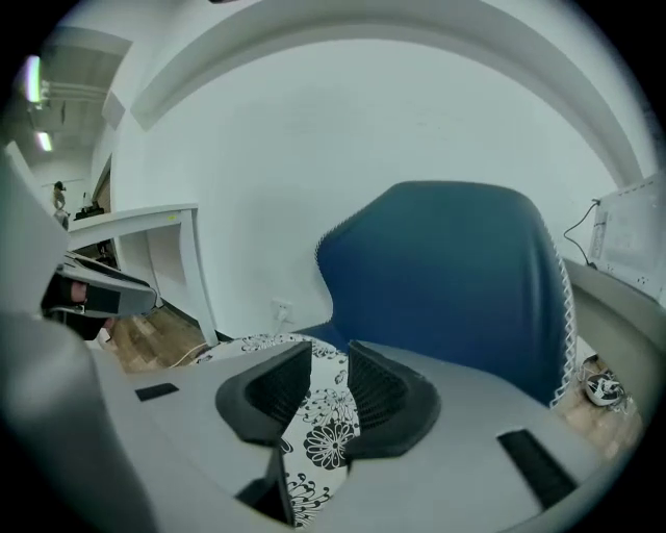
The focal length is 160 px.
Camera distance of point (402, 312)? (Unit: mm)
327 millimeters
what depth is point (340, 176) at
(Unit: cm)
39.2 centimeters
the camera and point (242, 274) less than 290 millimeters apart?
No
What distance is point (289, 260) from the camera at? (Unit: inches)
19.3 inches
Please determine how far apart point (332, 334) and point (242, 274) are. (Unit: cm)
40.5 centimeters
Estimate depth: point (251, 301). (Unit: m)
0.576 meters
